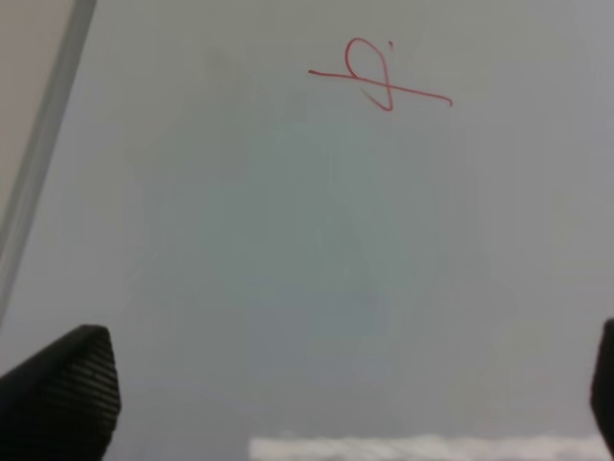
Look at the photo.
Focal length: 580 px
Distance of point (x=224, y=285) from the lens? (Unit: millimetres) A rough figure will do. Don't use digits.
Three hundred ninety-eight millimetres
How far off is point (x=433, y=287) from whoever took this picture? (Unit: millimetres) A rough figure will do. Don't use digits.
Four hundred four millimetres
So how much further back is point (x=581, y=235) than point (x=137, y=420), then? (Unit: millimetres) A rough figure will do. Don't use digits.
Sixty-seven millimetres
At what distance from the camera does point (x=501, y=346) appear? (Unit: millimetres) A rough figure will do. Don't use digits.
Three hundred eighty-eight millimetres
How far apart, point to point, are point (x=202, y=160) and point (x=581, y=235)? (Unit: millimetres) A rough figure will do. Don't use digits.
Two hundred eighty-two millimetres
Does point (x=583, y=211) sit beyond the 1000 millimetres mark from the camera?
No
